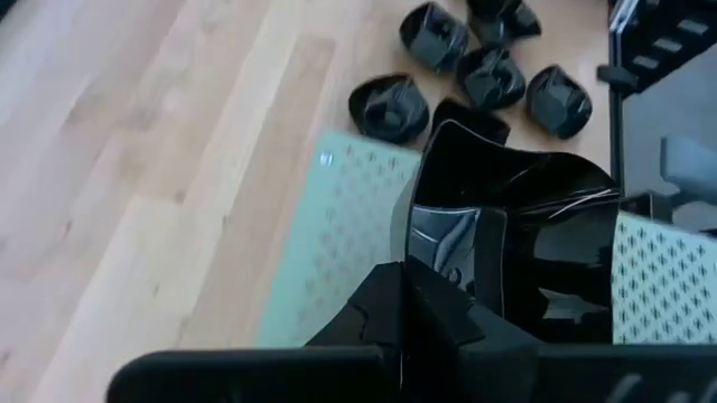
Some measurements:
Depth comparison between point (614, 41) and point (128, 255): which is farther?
point (614, 41)

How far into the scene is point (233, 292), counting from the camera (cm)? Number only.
33.8

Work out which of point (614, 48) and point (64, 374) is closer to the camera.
point (64, 374)

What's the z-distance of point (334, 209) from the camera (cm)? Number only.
23.6

